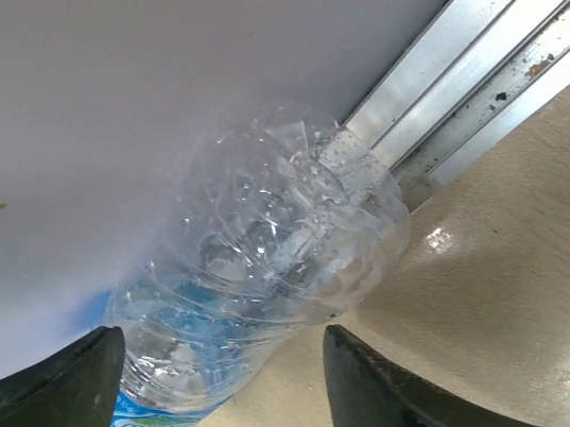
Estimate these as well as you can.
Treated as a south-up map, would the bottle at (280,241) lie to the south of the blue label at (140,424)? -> yes
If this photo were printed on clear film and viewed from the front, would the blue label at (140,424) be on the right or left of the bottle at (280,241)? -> left
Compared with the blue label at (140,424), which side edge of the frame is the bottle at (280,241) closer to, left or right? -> right
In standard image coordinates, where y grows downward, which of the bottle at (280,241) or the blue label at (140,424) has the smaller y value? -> the bottle
